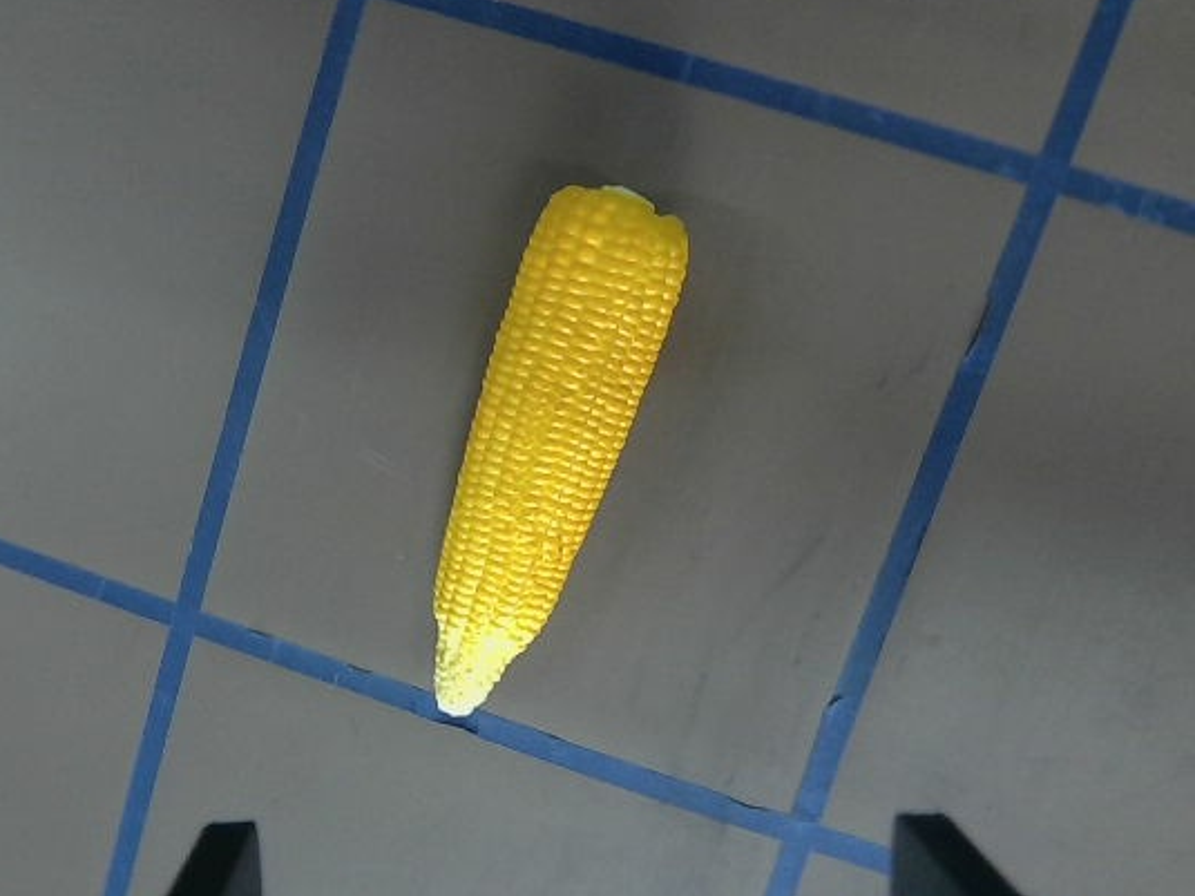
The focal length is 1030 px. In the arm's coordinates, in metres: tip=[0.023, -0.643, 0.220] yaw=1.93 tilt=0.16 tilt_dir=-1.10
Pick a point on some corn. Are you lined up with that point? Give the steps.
Corn: at (601, 267)
Spot straight below the gripper: (617, 559)
Gap right in the picture ~ -0.003 m
Gap up in the picture ~ 0.098 m
Picture right, in the arm's axes = (cos(yaw), sin(yaw)) = (cos(1.93), sin(1.93)) = (-0.352, 0.936)
Picture up, in the arm's axes = (-sin(yaw), cos(yaw)) = (-0.936, -0.352)
Move = gap right * picture right + gap up * picture up = -0.003 * (-0.352, 0.936) + 0.098 * (-0.936, -0.352) = (-0.091, -0.037) m
New position = tip + move = (0.023, -0.643) + (-0.091, -0.037) = (-0.068, -0.680) m
Distance to move = sqrt((-0.091)**2 + (-0.037)**2) = 0.098 m
Lined up (within 0.02 m)? 0.098 >= 0.02, so no
